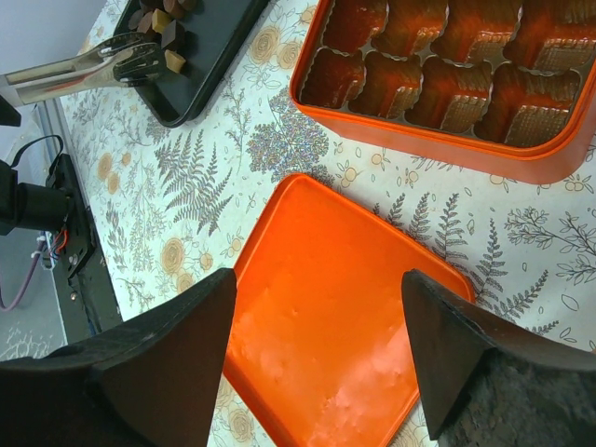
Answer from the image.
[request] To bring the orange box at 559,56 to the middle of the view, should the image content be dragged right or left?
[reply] left
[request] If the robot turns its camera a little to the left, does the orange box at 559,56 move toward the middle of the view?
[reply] no
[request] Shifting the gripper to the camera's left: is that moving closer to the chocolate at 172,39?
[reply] yes
